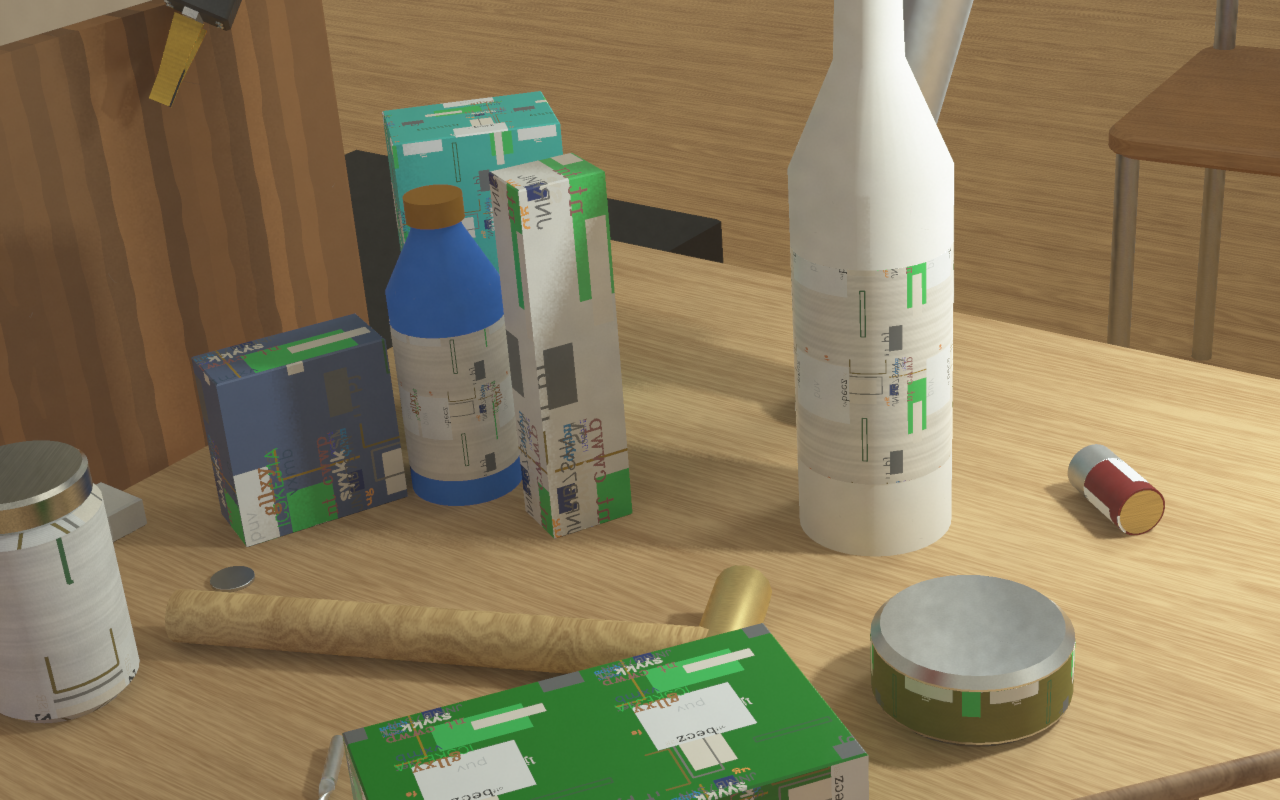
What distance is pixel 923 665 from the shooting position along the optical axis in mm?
744

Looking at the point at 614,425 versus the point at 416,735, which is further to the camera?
the point at 614,425

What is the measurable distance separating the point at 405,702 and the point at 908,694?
22.1 cm

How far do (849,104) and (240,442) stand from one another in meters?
0.35

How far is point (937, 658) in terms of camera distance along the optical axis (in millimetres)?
748

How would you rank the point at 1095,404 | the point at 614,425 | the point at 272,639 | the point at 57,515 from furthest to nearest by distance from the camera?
the point at 1095,404
the point at 614,425
the point at 272,639
the point at 57,515

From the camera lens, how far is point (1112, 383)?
3.411ft

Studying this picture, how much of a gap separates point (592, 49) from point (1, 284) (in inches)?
129.53

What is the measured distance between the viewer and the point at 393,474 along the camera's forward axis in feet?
3.17

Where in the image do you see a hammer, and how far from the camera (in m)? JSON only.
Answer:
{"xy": [451, 628], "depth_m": 0.815}

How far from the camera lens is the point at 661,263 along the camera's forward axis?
1250mm

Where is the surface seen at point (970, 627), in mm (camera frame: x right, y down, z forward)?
(139, 95, 766)

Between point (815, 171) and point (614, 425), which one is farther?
point (614, 425)

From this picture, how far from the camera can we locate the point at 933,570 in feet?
2.87

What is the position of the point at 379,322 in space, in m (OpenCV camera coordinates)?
(-0.301, -0.090, 2.114)

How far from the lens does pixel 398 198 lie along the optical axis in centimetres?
96.6

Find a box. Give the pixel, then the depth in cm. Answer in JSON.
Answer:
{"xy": [562, 341], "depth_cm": 88.4}

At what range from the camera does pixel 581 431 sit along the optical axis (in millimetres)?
908

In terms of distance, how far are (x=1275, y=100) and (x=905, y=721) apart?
1.71 metres
